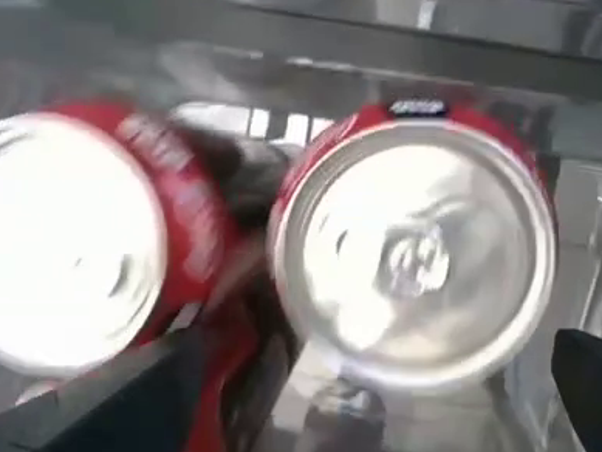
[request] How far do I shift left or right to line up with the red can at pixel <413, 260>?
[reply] 3 mm to the right
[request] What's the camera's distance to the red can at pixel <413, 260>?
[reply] about 90 mm
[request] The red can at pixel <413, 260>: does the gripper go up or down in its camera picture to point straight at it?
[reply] up
